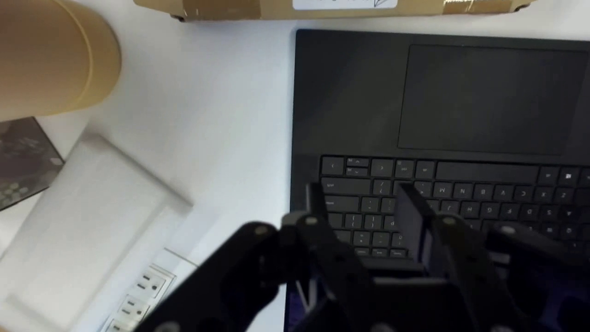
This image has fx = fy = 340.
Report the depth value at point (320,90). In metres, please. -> 0.29 m
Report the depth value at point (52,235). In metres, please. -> 0.33 m
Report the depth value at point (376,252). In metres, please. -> 0.34 m
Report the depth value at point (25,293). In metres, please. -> 0.35 m
